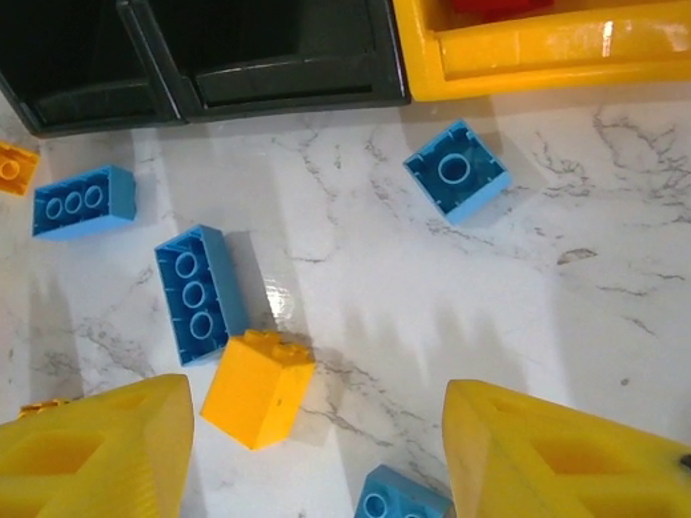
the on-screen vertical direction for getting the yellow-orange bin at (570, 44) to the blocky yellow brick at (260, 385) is down
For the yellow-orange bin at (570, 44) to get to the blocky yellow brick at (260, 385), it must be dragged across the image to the left.
